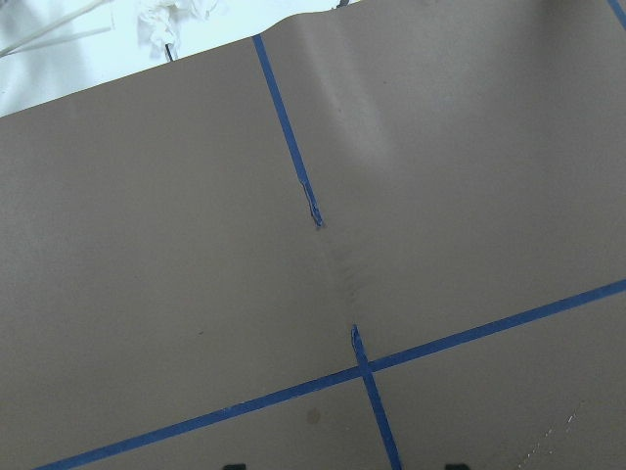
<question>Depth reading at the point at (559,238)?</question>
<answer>44.5 centimeters</answer>
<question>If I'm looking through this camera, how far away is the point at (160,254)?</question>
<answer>47.8 centimeters</answer>
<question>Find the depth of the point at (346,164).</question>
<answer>48.7 centimeters</answer>
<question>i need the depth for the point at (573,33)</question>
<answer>50.4 centimeters</answer>
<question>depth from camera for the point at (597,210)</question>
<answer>44.9 centimeters</answer>
